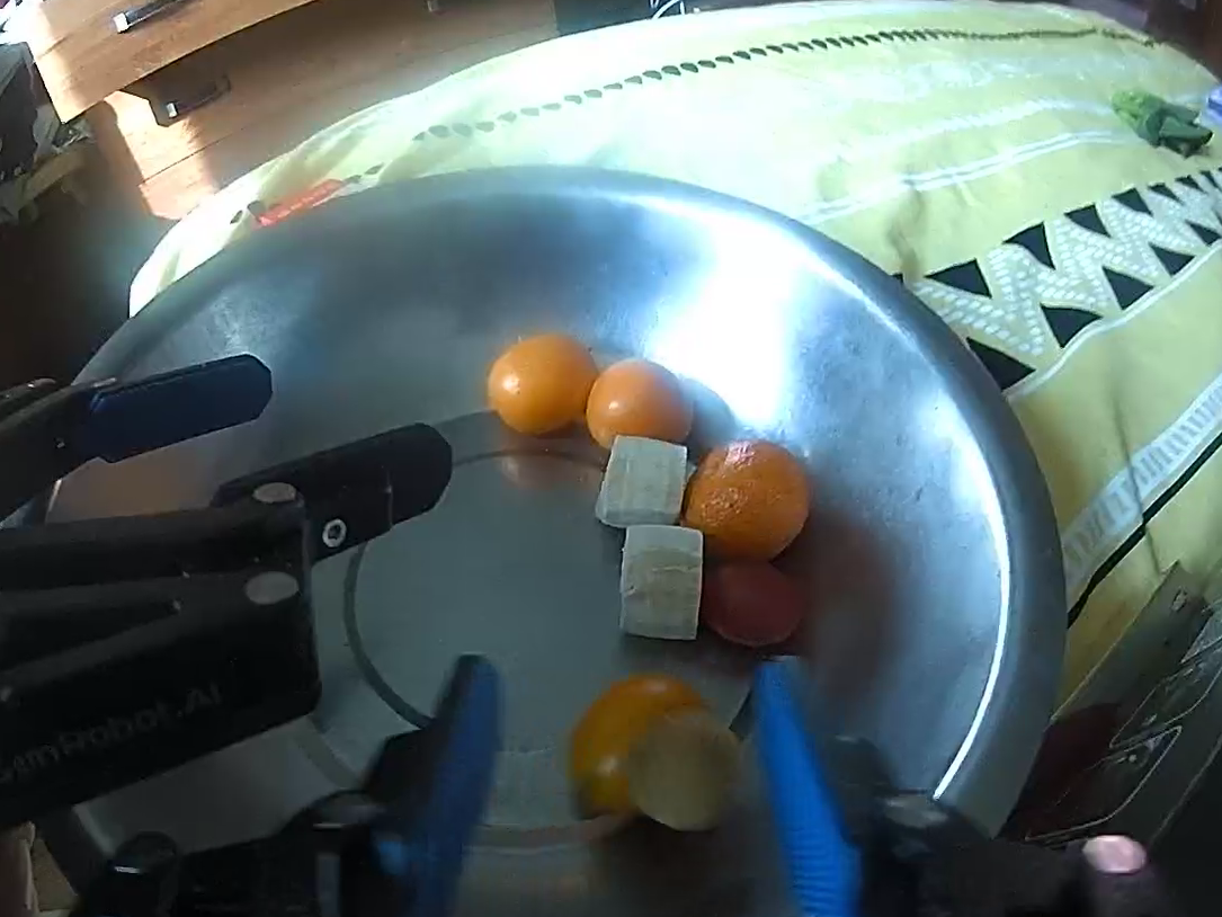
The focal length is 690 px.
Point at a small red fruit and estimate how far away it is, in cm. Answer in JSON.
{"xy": [750, 603], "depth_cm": 20.3}
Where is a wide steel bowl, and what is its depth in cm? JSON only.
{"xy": [911, 338], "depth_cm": 19.6}
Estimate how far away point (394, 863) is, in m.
0.07
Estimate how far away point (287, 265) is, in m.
0.23
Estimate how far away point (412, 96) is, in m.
0.47
